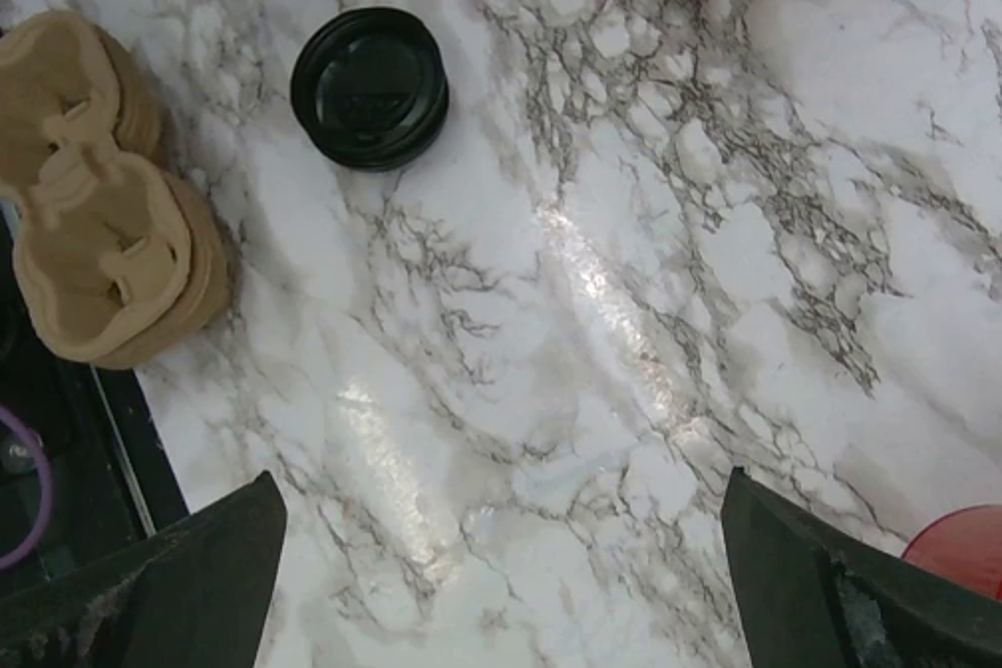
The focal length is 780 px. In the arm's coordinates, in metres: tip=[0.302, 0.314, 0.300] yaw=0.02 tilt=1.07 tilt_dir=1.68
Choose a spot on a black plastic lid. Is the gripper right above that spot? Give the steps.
Black plastic lid: pixel (370, 80)
Going straight down, the gripper lands at: (605, 534)
Gap right in the picture ≈ -0.129 m
Gap up in the picture ≈ 0.267 m
Picture right, in the arm's axes = (cos(yaw), sin(yaw)) = (cos(0.02), sin(0.02)) = (1.000, 0.020)
Picture up, in the arm's axes = (-sin(yaw), cos(yaw)) = (-0.020, 1.000)
Move = gap right × picture right + gap up × picture up = -0.129 × (1.000, 0.020) + 0.267 × (-0.020, 1.000) = (-0.134, 0.264) m
Target = tip + move = (0.302, 0.314) + (-0.134, 0.264) = (0.168, 0.578) m
Length of the move = √((-0.134)² + 0.264²) = 0.296 m
Lined up (within 0.02 m)? 0.296 ≥ 0.02, so no
